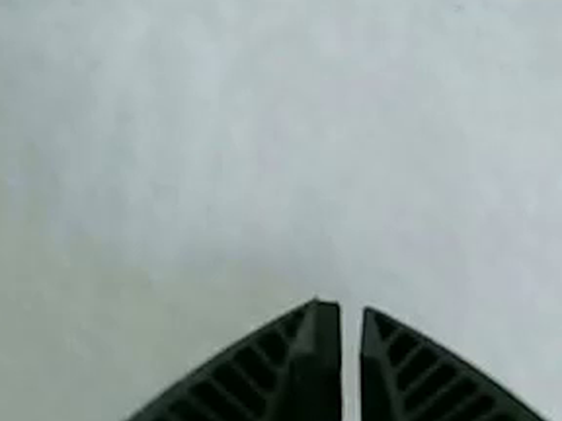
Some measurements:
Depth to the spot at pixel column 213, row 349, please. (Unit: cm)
16.2 cm
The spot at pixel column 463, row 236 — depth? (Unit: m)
0.156 m
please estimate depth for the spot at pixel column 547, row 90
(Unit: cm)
15.8 cm
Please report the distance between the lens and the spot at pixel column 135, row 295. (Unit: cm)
16.8 cm
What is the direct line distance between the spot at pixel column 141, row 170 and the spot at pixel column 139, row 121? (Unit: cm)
1.0 cm
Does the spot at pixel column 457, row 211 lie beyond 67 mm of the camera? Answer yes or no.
yes
